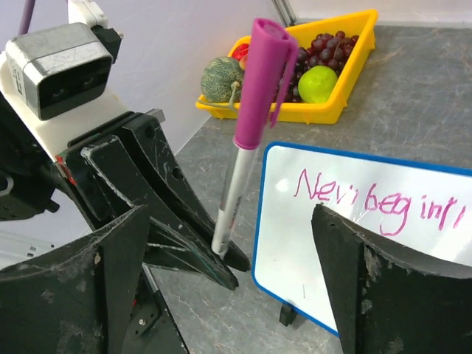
[request] Compute the lateral displacement of the whiteboard at (415, 203) from the center of the fingertips. I need it in cm.
[reply] Right by 17.0 cm
[request] In order to align with the marker, should the arm translate left or right?
[reply] Right
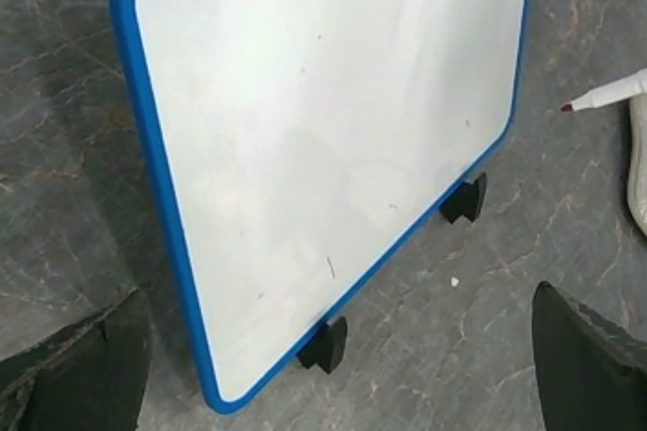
[request] Compute the lateral displacement of the whiteboard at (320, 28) from the center of the fingertips. I need it in cm.
[reply] Left by 0.8 cm
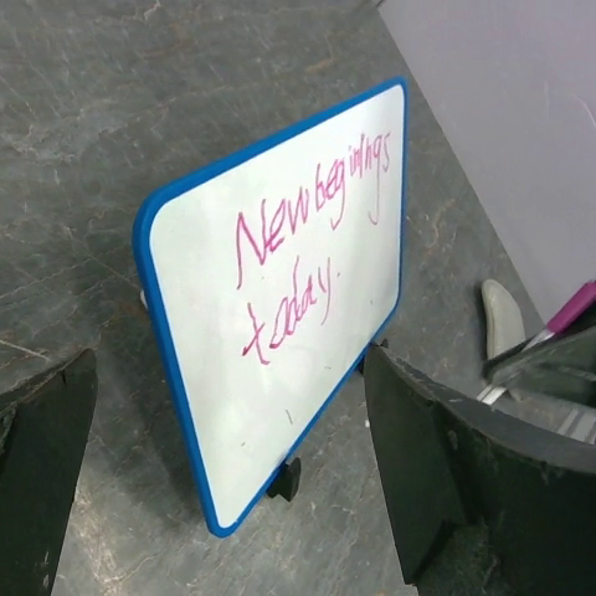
[request] Compute the lateral displacement of the whiteboard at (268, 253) from the center of the fingertips. I need it in cm.
[reply] Right by 2.1 cm
